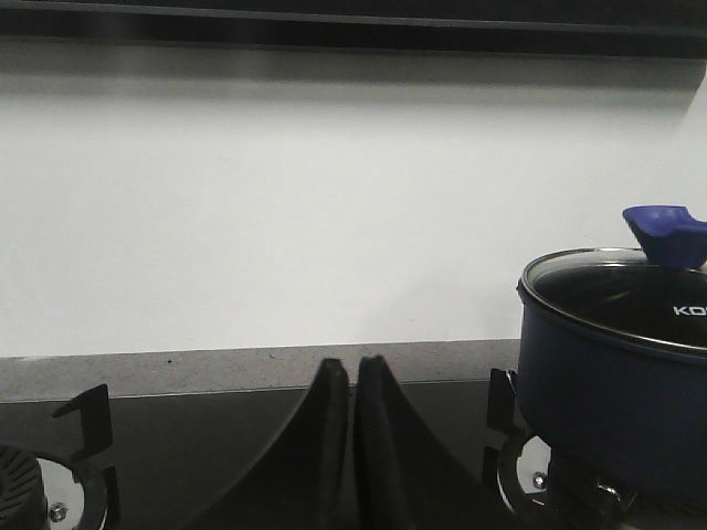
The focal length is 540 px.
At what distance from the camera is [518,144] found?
1.861ft

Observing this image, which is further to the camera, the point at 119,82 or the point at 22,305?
the point at 22,305

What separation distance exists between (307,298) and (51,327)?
0.259 m

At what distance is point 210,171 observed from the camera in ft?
1.742

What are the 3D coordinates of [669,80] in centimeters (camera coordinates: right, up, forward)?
(32.8, 16.9, 57.1)

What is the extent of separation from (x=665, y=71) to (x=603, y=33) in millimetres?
124

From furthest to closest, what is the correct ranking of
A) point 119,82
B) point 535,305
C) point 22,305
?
1. point 22,305
2. point 119,82
3. point 535,305

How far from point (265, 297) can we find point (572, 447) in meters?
0.350

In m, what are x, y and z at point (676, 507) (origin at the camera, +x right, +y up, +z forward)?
(0.170, -0.139, 0.289)

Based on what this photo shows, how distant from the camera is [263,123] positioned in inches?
20.67

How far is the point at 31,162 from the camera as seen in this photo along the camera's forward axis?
1.657 feet

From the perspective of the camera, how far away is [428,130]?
55.1 cm

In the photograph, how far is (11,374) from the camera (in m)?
0.530

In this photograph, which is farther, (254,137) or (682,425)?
(254,137)

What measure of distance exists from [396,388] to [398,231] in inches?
19.08

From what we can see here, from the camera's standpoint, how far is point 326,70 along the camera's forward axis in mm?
520

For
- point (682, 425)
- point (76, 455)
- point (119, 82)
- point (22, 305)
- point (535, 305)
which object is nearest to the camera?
point (682, 425)

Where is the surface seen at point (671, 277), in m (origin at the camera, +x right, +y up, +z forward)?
(0.181, -0.020, 0.315)

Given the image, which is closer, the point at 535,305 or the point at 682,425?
the point at 682,425

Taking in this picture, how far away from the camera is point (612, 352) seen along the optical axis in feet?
0.898

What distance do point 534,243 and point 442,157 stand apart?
144mm

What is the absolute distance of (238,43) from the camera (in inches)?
17.59

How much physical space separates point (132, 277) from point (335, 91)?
27.5cm
